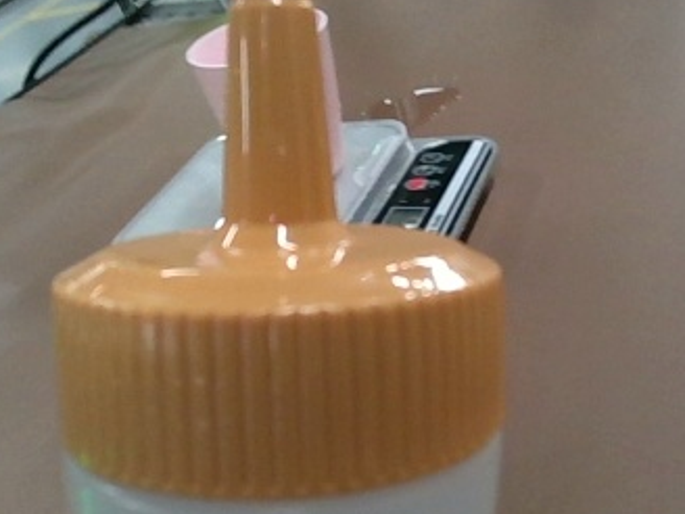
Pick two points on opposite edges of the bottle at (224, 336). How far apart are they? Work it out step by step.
True size ~ 4.9 cm
Edges: (57, 336), (502, 336)
Size in the image = 502 - 57 = 445 px
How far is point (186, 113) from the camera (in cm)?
69.9
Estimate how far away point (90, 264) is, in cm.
9.2
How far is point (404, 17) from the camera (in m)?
0.754
